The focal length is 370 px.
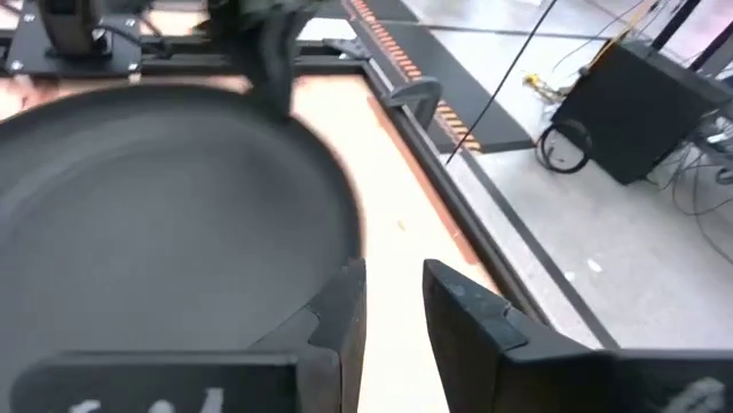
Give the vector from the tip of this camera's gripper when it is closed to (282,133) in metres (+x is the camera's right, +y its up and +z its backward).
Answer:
(-0.075, 0.077, -0.185)

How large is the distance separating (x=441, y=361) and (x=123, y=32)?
1.748 ft

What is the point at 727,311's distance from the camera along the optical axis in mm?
1623

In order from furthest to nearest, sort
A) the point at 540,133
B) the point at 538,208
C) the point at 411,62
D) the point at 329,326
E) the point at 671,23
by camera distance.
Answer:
the point at 671,23 > the point at 411,62 > the point at 540,133 > the point at 538,208 > the point at 329,326

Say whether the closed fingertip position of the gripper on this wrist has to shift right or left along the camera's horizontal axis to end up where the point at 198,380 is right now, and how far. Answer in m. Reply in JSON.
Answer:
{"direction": "left", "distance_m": 0.026}

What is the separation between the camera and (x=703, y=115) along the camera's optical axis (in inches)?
66.76

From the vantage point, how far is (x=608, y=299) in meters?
1.517

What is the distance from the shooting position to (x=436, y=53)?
103.09 inches

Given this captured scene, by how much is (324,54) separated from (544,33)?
353.0 cm

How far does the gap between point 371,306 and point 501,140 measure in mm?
1976

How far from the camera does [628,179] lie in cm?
202.9

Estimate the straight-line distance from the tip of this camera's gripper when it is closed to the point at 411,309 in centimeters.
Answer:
24.3

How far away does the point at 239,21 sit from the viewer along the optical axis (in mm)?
220

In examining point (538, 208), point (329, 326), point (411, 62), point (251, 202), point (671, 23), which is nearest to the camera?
point (329, 326)

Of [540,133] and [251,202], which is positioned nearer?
[251,202]

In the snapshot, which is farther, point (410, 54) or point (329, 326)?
point (410, 54)

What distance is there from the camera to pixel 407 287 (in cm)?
35.1

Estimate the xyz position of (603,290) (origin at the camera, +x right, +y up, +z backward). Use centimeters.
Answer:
(100.5, -34.9, -154.3)

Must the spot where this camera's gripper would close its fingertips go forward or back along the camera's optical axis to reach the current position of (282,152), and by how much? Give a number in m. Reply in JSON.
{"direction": "forward", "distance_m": 0.186}

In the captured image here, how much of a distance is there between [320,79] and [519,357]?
54.1 centimetres

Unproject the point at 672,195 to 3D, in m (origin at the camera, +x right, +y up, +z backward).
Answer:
(1.794, 0.070, -2.127)

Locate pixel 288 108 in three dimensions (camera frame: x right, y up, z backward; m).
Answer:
(-0.056, 0.073, -0.272)

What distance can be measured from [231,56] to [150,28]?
36.8cm

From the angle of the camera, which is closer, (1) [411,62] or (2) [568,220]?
(2) [568,220]

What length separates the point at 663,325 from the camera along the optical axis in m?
1.496

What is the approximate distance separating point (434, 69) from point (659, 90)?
122.6 cm

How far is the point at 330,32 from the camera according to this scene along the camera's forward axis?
626mm
